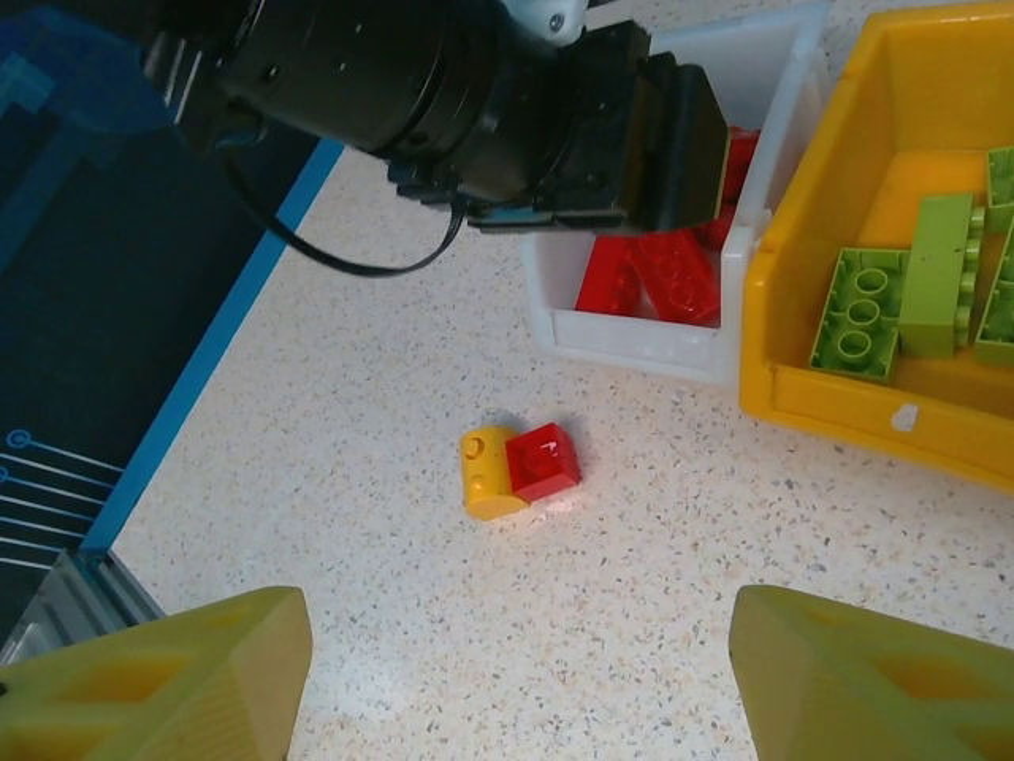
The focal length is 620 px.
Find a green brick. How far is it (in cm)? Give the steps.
Position in the image: (938, 294)
Edge pixels: (930, 357), (951, 195)
Apparent span = √((951 − 930)² + (357 − 195)²) = 163 px
Real span ≈ 7.0 cm
Distance = focal length × real span ÷ apparent span = 620 × 7.0 ÷ 163 = 26.6 cm
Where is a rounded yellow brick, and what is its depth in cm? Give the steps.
Position in the image: (491, 498)
Edge pixels: (484, 429), (497, 515)
Apparent span = √((497 − 484)² + (515 − 429)²) = 87 px
Real span ≈ 4.9 cm
Distance = focal length × real span ÷ apparent span = 620 × 4.9 ÷ 87 = 34.9 cm
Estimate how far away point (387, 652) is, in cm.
36.1
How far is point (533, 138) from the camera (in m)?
0.197
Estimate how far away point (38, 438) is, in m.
0.576
